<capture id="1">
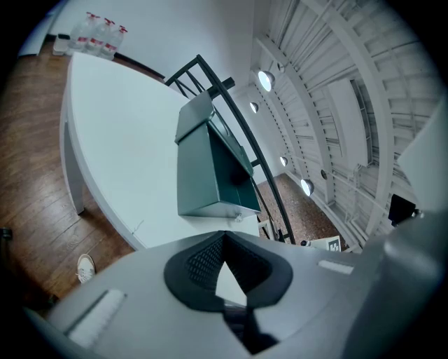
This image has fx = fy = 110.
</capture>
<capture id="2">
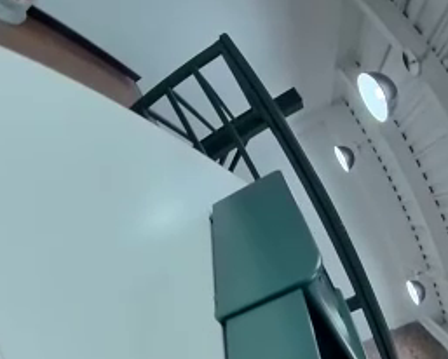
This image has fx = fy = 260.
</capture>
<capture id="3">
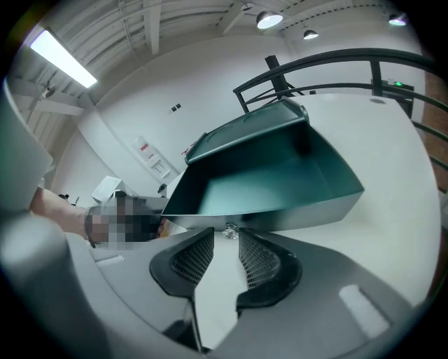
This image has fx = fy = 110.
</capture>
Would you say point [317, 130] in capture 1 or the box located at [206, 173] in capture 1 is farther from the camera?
Point [317, 130] in capture 1, it's more distant.
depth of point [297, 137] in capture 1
It's roughly 3.0 metres from the lens.
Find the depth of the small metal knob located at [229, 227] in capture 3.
Somewhere near 0.1 metres.
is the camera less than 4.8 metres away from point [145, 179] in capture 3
yes
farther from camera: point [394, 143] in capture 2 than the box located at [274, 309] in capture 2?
yes
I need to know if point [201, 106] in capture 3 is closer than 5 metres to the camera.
yes
